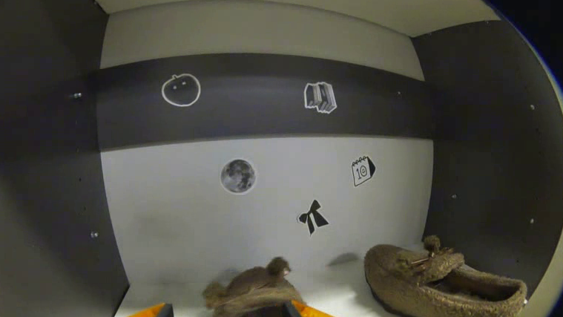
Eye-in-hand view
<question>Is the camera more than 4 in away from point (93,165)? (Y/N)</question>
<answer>Y</answer>
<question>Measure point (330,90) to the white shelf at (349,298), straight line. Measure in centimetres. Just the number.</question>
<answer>29.0</answer>
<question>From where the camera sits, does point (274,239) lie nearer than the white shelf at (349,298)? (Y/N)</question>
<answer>N</answer>
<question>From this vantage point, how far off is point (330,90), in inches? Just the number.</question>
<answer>11.5</answer>
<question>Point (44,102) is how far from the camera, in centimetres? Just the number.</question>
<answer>11.3</answer>
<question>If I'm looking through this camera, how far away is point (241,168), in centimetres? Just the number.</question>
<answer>26.9</answer>
